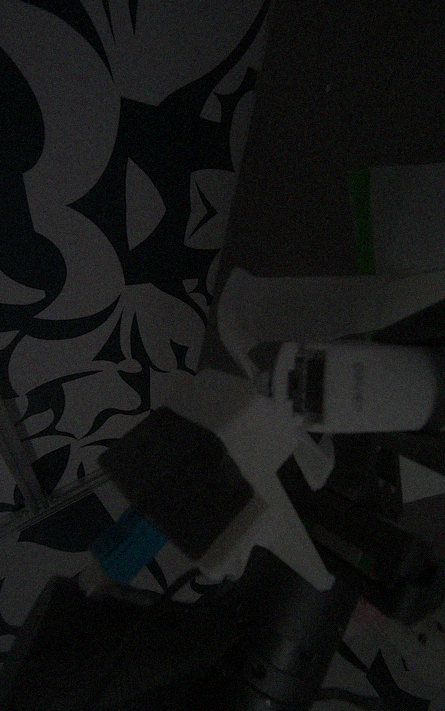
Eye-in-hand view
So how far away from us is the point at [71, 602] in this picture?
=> 0.101 meters
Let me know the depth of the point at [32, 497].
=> 0.584 meters
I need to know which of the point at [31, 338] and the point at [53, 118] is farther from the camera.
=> The point at [31, 338]
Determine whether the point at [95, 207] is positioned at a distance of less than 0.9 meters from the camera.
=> Yes
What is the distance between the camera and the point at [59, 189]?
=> 0.366 meters
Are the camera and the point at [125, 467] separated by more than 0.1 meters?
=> No
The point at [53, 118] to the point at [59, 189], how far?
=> 0.066 meters
